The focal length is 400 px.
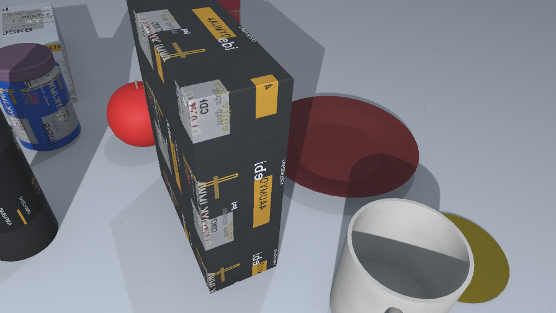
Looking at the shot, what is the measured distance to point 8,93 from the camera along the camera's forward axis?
409 millimetres

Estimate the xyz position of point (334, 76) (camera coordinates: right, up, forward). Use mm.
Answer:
(90, 127, 634)

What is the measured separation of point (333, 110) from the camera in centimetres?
54.4

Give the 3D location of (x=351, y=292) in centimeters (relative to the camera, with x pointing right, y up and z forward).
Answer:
(5.4, -10.0, 29.2)

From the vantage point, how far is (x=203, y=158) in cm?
24.3

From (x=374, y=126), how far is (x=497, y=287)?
0.239 metres

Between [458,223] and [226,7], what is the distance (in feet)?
1.361

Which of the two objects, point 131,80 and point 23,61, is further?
point 131,80

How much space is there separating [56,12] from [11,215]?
0.567m

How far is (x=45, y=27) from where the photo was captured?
559 mm

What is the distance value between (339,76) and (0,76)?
1.471 feet

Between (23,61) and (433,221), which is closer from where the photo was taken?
(433,221)

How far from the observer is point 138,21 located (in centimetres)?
29.3

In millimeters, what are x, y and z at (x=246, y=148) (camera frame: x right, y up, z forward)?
(-21, 5, 255)

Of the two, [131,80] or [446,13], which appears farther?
[446,13]

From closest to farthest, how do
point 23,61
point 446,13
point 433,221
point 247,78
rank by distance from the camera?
point 247,78, point 433,221, point 23,61, point 446,13

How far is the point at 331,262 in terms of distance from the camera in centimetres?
37.9

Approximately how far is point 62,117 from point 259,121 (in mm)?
314

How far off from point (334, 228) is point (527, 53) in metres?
0.582

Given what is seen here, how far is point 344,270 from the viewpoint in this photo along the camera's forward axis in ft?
0.976

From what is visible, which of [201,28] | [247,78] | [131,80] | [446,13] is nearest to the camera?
[247,78]

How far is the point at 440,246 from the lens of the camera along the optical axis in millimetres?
321

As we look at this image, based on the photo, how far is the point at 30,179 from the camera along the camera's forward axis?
0.339m
